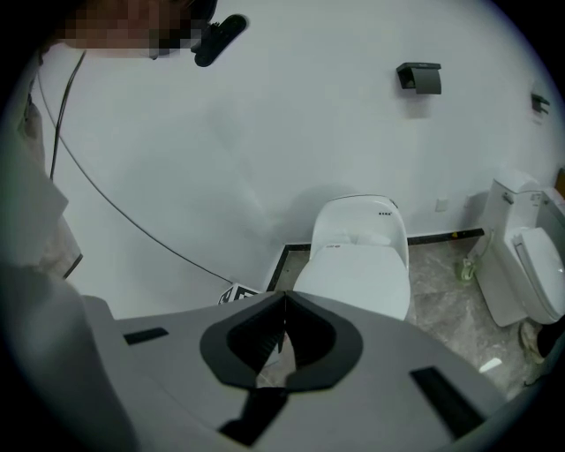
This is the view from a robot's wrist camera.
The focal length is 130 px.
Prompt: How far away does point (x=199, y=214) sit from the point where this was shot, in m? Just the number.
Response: 0.617

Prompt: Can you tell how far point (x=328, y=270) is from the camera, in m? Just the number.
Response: 0.507

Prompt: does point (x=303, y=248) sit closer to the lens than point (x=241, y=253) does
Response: no

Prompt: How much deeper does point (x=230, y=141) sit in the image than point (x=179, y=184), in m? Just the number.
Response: 0.217

